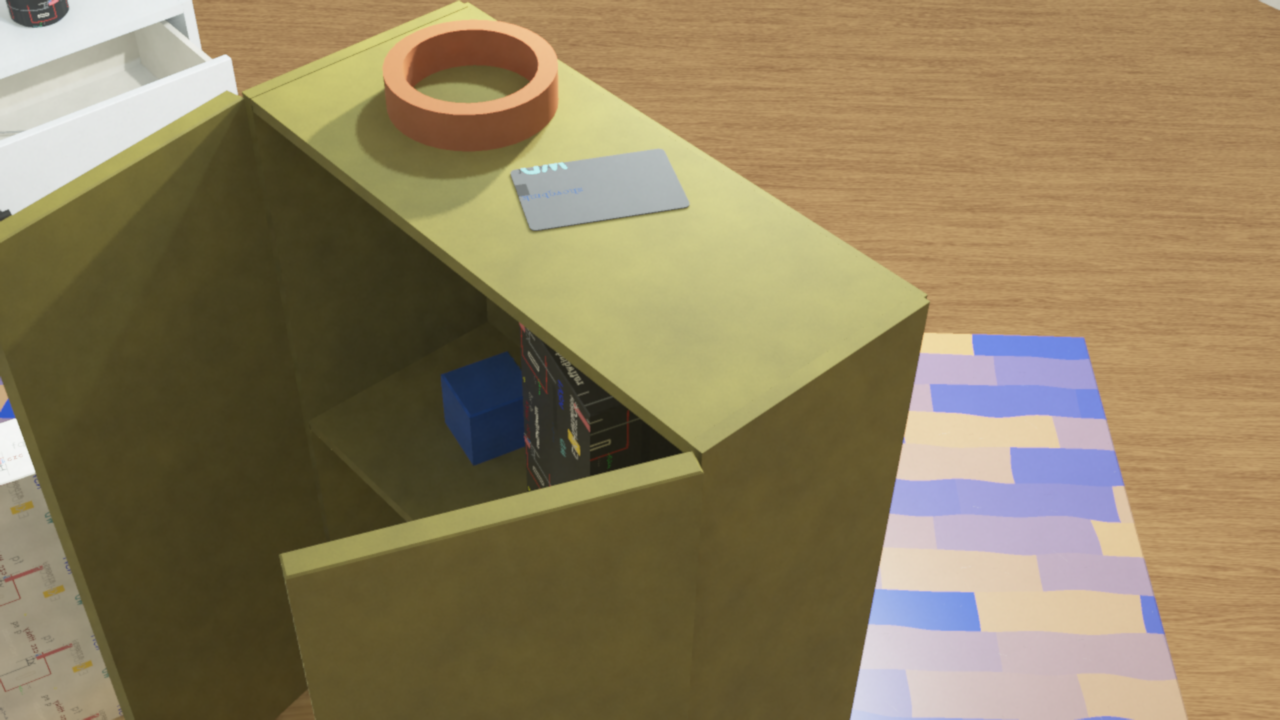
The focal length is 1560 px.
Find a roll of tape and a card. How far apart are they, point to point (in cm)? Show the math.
Roll of tape: at (471, 118), depth: about 83.8 cm
Card: at (598, 189), depth: about 82.8 cm
Difference in the image plane: about 7.9 cm
Depth difference = 83.8 - 82.8 = 1.0 cm
Straight-line distance = sqrt(difference in the image plane^2 + depth difference^2) = sqrt(7.9^2 + 1.0^2) = 8.0 cm
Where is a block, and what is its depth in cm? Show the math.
Pixel: (485, 407)
Opposite edges: (472, 364), (503, 454)
Apparent size = sqrt((503 - 472)^2 + (454 - 364)^2) = 95 px
Physical size: about 6.3 cm
Distance = focal length * physical size / apparent size = 1560 * 6.3 / 95 = 103.5 cm
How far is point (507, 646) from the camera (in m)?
0.715
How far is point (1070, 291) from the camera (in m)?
2.882
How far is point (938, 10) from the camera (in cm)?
361.2
